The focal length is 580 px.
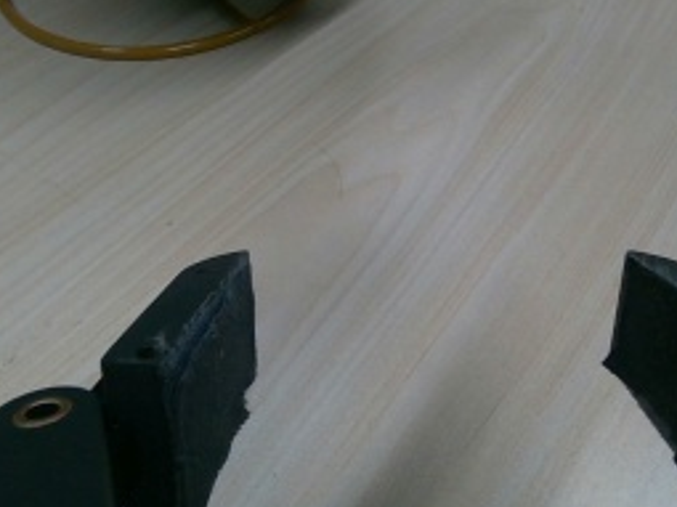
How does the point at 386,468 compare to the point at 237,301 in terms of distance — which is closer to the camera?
the point at 237,301

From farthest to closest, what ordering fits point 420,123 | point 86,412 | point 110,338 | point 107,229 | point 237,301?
1. point 420,123
2. point 107,229
3. point 110,338
4. point 237,301
5. point 86,412

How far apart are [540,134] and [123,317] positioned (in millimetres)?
168

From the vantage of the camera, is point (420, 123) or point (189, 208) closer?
point (189, 208)

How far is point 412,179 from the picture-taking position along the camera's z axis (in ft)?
0.703

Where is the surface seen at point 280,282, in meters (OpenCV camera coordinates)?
(-0.019, 0.010, 0.191)

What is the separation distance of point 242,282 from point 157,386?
0.032 meters

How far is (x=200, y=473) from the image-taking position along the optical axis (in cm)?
7.9

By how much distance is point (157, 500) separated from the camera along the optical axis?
74mm

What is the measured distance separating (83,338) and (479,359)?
12.1cm

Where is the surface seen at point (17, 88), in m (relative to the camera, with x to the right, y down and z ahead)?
(-0.132, -0.068, 0.249)

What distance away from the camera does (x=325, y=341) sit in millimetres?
179

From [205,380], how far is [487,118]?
0.185 meters

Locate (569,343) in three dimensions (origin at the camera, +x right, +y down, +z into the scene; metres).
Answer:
(0.072, 0.028, 0.175)

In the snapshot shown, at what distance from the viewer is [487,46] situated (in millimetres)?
258

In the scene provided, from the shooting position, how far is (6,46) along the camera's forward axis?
0.869 ft

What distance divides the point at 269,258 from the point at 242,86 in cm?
8.9

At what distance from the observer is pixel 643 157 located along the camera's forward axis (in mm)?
217

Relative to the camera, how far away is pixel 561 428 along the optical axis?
160mm

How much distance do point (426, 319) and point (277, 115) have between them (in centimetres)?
10.7

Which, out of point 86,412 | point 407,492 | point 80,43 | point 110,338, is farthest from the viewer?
point 80,43

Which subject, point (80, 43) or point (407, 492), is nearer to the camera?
point (407, 492)

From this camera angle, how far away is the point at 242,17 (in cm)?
27.1
